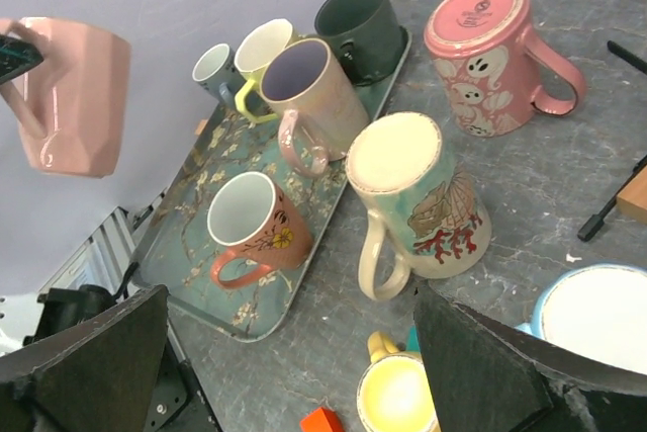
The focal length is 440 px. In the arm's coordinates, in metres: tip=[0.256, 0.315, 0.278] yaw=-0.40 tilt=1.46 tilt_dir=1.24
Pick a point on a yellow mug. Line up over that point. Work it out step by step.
Yellow mug: at (393, 394)
Going straight down, the gripper lands at: (461, 418)
Offset right in the picture ≈ -0.021 m
Offset up in the picture ≈ 0.001 m
Picture right, in the arm's axes = (cos(yaw), sin(yaw)) = (cos(-0.40), sin(-0.40)) = (0.921, -0.389)
Picture up, in the arm's axes = (-sin(yaw), cos(yaw)) = (0.389, 0.921)
Move = offset right × picture right + offset up × picture up = -0.021 × (0.921, -0.389) + 0.001 × (0.389, 0.921) = (-0.019, 0.009) m
Goal = tip + move = (0.256, 0.315) + (-0.019, 0.009) = (0.237, 0.324) m
Length of the move = √((-0.019)² + 0.009²) = 0.021 m
Lined up before moving (within 0.02 m)? 0.021 ≥ 0.02, so no
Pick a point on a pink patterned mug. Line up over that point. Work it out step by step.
Pink patterned mug: at (488, 50)
Going straight down, the gripper lands at: (461, 418)
Offset right in the picture ≈ 0.096 m
Offset up in the picture ≈ 0.256 m
Picture right, in the arm's axes = (cos(yaw), sin(yaw)) = (cos(-0.40), sin(-0.40)) = (0.921, -0.389)
Picture up, in the arm's axes = (-sin(yaw), cos(yaw)) = (0.389, 0.921)
Move = offset right × picture right + offset up × picture up = 0.096 × (0.921, -0.389) + 0.256 × (0.389, 0.921) = (0.188, 0.198) m
Goal = tip + move = (0.256, 0.315) + (0.188, 0.198) = (0.444, 0.513) m
Length of the move = √(0.188² + 0.198²) = 0.273 m
Lined up before moving (within 0.02 m)? 0.273 ≥ 0.02, so no
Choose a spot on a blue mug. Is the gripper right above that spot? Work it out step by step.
Blue mug: at (614, 314)
Going straight down, the gripper lands at: (461, 418)
Offset right in the picture ≈ 0.111 m
Offset up in the picture ≈ 0.032 m
Picture right, in the arm's axes = (cos(yaw), sin(yaw)) = (cos(-0.40), sin(-0.40)) = (0.921, -0.389)
Picture up, in the arm's axes = (-sin(yaw), cos(yaw)) = (0.389, 0.921)
Move = offset right × picture right + offset up × picture up = 0.111 × (0.921, -0.389) + 0.032 × (0.389, 0.921) = (0.115, -0.014) m
Goal = tip + move = (0.256, 0.315) + (0.115, -0.014) = (0.371, 0.301) m
Length of the move = √(0.115² + (-0.014)²) = 0.116 m
Lined up (within 0.02 m)? 0.116 ≥ 0.02, so no
